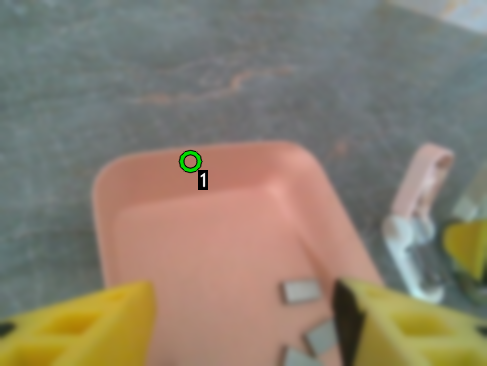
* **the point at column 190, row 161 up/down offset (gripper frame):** 1.0 cm up
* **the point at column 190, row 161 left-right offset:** 3.0 cm to the left
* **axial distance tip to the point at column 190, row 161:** 8.8 cm
